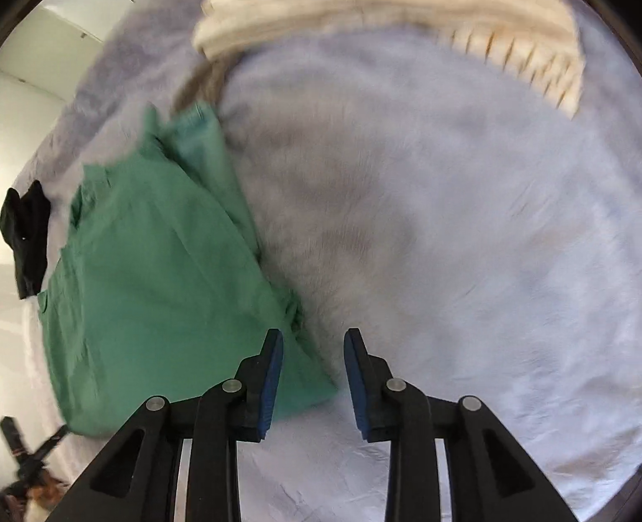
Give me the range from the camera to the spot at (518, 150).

143mm from the camera.

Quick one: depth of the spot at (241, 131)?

Its depth is about 203mm.

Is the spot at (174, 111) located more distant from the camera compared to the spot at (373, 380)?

yes

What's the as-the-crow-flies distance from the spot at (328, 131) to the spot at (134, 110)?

About 376mm, straight-line.

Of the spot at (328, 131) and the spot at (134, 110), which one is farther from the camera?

The spot at (134, 110) is deeper.

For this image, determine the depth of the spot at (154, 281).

Estimated at 170mm.

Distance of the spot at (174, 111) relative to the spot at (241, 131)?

About 126mm.

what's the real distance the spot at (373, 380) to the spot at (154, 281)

The distance is about 175mm.

